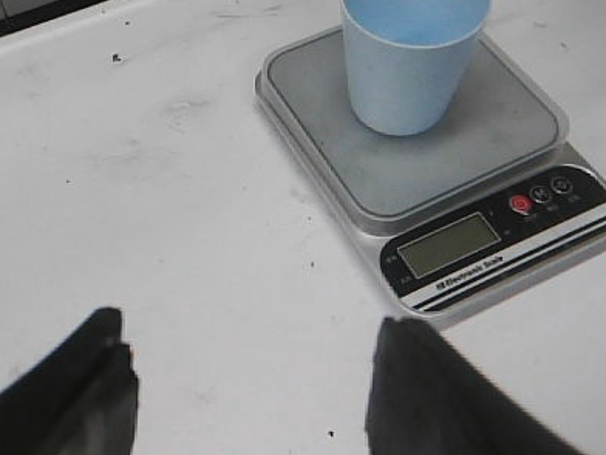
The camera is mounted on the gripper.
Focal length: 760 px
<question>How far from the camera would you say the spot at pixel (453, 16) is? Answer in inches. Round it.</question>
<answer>16 in.</answer>
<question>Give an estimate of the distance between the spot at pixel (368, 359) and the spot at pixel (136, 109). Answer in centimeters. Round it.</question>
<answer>23 cm.</answer>
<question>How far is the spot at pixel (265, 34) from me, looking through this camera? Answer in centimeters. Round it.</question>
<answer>54 cm.</answer>
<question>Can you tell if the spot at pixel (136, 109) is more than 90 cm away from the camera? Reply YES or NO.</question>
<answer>NO.</answer>
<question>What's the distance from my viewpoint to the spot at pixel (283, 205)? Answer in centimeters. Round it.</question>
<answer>46 cm.</answer>
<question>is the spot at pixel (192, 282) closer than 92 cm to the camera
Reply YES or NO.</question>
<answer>YES.</answer>
